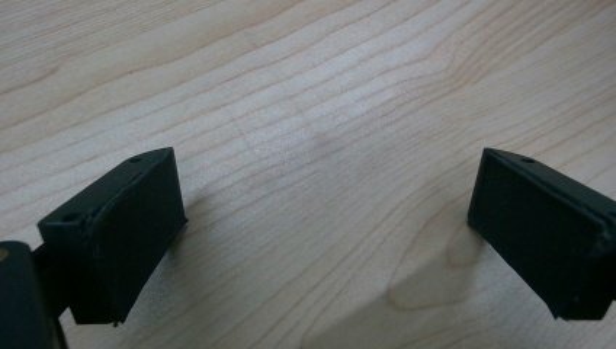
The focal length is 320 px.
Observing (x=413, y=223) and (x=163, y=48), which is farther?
(x=163, y=48)

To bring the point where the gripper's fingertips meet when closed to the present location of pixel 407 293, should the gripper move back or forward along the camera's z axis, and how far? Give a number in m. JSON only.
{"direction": "back", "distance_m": 0.018}

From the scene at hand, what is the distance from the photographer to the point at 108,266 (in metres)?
0.06

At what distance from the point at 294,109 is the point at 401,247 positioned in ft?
0.19

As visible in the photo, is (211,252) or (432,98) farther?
(432,98)

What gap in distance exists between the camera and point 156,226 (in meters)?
0.07

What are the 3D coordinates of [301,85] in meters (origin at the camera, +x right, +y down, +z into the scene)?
(-0.003, -0.033, 0.116)

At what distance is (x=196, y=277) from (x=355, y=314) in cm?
4.6

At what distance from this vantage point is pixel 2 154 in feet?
0.34

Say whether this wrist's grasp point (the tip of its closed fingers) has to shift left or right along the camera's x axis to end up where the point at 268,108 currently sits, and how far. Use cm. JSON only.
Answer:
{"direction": "left", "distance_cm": 1.9}

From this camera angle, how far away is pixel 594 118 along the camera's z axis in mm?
113

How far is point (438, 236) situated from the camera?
0.10 metres

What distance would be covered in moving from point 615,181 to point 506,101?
0.04 metres

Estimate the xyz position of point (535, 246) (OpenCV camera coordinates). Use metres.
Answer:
(0.050, 0.016, 0.069)

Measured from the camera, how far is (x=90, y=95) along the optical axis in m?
0.11

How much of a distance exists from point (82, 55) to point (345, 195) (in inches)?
4.44

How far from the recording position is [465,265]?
93 millimetres

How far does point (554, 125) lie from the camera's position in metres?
0.11

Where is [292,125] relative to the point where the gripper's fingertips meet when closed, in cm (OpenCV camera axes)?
(-1.0, -1.2, 0.2)

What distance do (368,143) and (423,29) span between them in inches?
2.29

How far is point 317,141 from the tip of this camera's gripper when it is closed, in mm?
7

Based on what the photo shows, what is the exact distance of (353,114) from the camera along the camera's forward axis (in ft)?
0.37

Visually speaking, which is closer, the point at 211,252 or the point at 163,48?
the point at 211,252

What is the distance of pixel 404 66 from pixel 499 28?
1.82 inches

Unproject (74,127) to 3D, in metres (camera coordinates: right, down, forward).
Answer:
(-0.081, -0.016, 0.108)
